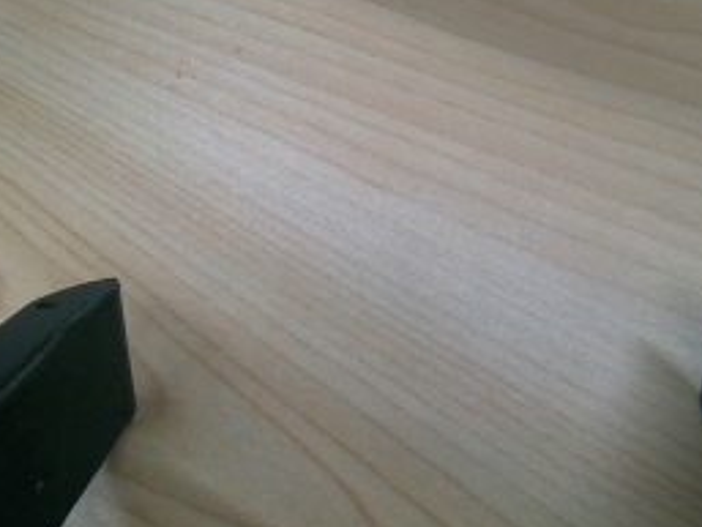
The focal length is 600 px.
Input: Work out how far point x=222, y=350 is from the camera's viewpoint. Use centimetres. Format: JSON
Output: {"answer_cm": 10.9}
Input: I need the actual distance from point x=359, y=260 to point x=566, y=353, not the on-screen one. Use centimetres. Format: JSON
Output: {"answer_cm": 4.2}
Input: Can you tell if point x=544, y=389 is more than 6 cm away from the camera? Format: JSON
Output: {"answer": true}
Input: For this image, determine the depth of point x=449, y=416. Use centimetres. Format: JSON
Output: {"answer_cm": 10.3}
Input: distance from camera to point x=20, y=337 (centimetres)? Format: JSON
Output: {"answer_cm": 6.8}
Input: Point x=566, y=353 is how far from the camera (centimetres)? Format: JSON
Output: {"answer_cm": 10.7}
